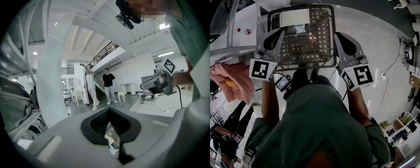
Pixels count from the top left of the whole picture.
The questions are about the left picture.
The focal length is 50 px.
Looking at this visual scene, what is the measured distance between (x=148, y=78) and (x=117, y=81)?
2.092m

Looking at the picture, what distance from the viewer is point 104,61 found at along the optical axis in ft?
9.874

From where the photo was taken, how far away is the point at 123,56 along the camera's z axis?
8.589 ft

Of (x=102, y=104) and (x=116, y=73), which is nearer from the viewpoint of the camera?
(x=102, y=104)

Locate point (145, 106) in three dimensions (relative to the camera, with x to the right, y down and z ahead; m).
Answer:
(1.647, 0.909, 1.642)

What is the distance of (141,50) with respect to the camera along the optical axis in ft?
6.706

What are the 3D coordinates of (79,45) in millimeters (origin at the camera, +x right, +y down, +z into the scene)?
(-2739, -3933, 3938)

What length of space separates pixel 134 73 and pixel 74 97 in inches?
174.99

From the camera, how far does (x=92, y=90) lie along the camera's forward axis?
1870mm

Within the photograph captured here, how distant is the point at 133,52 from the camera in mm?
2145

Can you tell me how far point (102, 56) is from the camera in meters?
3.564

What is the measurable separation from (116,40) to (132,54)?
4.607ft

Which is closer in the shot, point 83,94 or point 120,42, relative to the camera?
point 120,42

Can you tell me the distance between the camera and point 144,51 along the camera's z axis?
2069 mm

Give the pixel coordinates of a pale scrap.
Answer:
(113, 149)

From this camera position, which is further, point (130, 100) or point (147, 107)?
point (130, 100)

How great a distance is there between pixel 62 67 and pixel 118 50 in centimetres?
530.0

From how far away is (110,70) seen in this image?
4103mm
